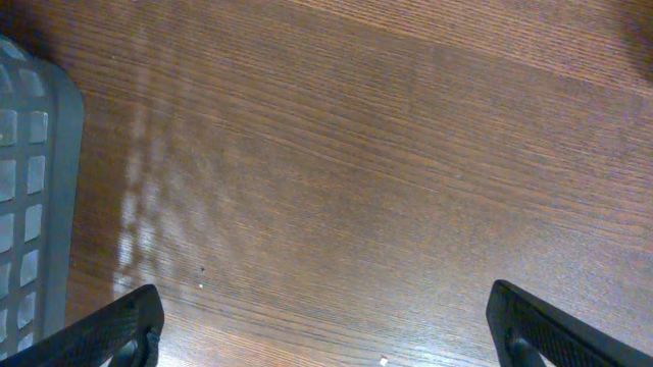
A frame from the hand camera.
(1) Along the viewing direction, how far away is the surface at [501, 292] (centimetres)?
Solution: 8.8cm.
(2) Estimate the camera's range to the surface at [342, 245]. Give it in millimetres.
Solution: 273mm.
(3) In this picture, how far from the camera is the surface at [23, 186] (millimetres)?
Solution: 222mm.
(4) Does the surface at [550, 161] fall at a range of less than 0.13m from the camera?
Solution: No.
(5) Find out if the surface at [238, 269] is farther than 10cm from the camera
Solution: Yes.
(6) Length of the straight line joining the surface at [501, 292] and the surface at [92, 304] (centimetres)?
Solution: 35.3cm.
